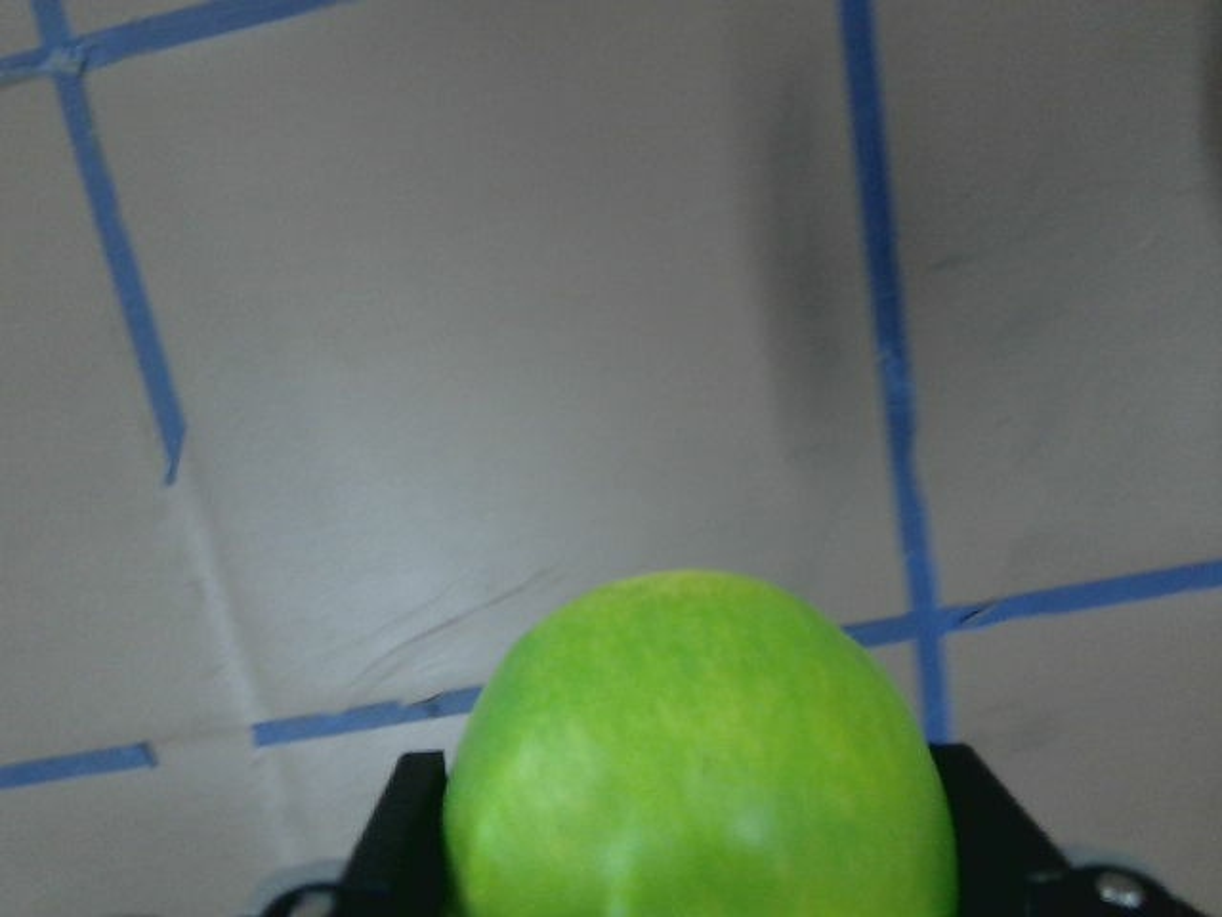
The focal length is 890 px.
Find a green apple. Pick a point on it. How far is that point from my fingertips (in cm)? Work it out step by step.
Where the fingertips would meet: at (680, 780), depth ~ 16.0 cm
Green apple: at (684, 749), depth ~ 11.8 cm
Ahead = object depth - fingertip depth = 11.8 - 16.0 = -4.2 cm
Right of the fingertips ~ -0.3 cm
Down from the fingertips ~ -2.0 cm
Total distance = sqrt(ahead**2 + right**2 + down**2) = sqrt((-4.2)**2 + (-0.3)**2 + (-2.0)**2) = 4.7 cm
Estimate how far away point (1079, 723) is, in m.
0.325
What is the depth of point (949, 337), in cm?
29.3
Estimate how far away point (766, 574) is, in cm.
31.5
